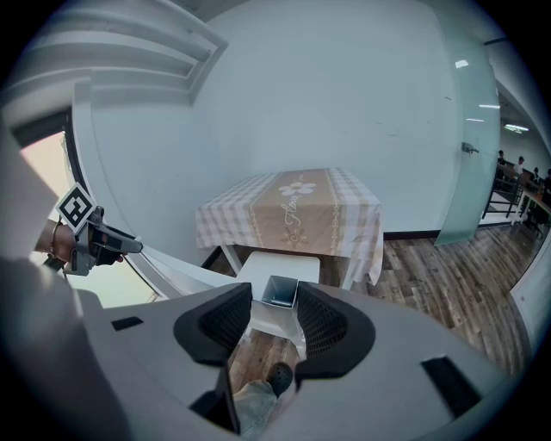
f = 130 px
What's the 3D distance the surface at (318, 286) to the surface at (198, 121)? [centimetres] A rough figure will do. Digits only.
157

Out of the surface at (313, 132) and the surface at (225, 163), which one is the farther away?
surface at (225, 163)

From this vantage point, how far off is the surface at (198, 121)? [centimetres] A rough figure will do. Digits only.
99

Depth check: which is nearer the camera, the surface at (318, 286) or the surface at (229, 127)?
surface at (318, 286)

